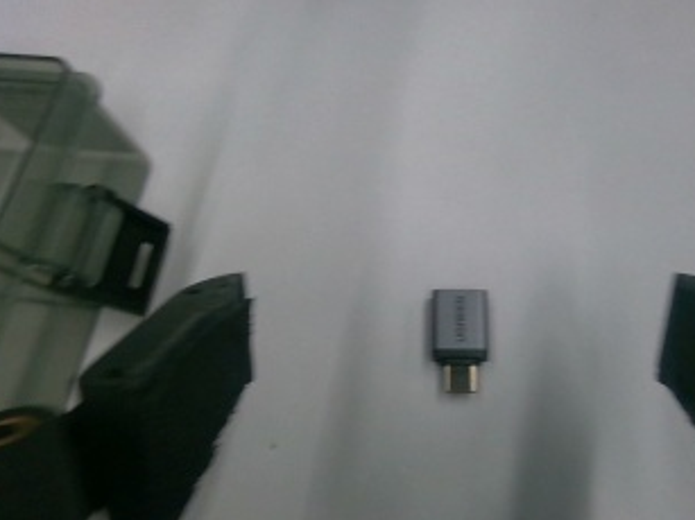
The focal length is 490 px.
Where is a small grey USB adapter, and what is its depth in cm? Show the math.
Position in the image: (460, 306)
Opposite edges: (460, 290), (460, 392)
Span in the image = 392 − 290 = 102 px
Real span ≈ 2.6 cm
Depth = focal length × real span / span in the image = 490 × 2.6 / 102 = 12.5 cm
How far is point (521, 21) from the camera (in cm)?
17.1
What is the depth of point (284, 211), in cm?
14.8
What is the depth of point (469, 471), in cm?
12.3
